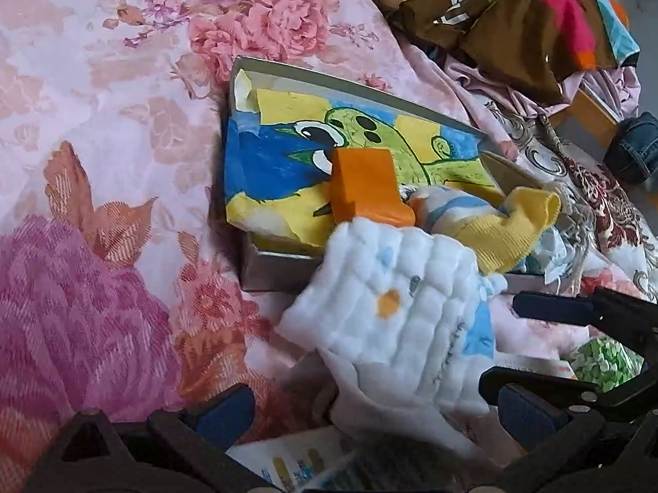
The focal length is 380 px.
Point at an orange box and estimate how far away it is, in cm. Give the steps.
Location: (365, 182)
Edge pixels: (330, 187), (398, 187)
Span in pixels = 398 - 330 = 68 px
True span: about 4.9 cm
Distance = focal length * true span / span in pixels = 380 * 4.9 / 68 = 27.4 cm
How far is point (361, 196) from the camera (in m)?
0.25
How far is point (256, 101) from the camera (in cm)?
31.0
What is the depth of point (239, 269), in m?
0.20
